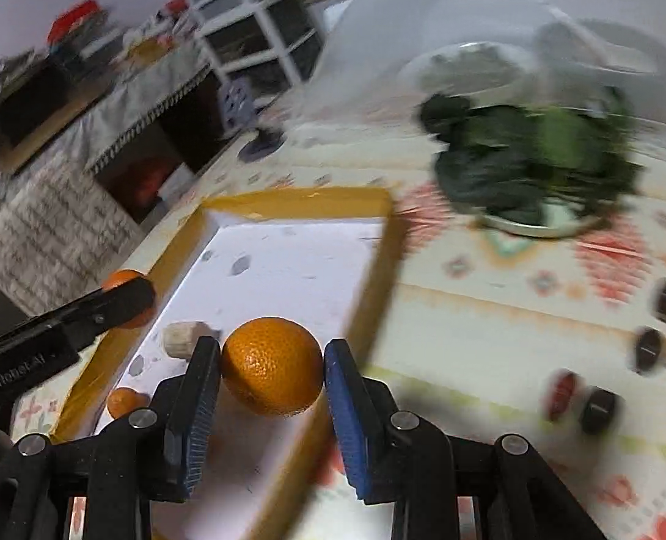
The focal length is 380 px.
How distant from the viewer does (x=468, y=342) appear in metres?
0.24

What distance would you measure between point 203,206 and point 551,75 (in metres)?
0.43

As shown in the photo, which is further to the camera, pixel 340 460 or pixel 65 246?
pixel 65 246

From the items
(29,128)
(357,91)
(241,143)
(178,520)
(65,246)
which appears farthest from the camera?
(29,128)

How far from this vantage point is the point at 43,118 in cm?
92.5

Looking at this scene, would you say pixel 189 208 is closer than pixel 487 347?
No

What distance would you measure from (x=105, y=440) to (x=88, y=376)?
293mm

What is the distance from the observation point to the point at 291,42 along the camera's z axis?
4.090ft

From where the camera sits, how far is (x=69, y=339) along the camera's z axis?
117 millimetres

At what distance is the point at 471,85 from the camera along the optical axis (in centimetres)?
42.5

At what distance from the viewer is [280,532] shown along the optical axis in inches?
7.29

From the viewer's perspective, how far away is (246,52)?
1.31m

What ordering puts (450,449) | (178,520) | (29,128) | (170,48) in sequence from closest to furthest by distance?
1. (450,449)
2. (178,520)
3. (29,128)
4. (170,48)

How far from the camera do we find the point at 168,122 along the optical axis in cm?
173.3

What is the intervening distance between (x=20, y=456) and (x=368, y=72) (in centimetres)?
51.5

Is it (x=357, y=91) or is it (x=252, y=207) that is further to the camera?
(x=357, y=91)

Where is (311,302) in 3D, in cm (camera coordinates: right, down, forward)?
(-1.7, 2.7, 30.6)

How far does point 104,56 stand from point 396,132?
4.911 ft

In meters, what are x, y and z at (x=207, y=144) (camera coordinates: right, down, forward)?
(-0.623, -0.637, 1.748)

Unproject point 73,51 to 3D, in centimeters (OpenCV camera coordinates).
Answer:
(-91.7, -80.7, 95.0)

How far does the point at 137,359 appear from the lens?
1.078 feet

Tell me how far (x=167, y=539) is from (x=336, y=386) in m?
0.20

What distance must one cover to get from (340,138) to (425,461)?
44.3 cm
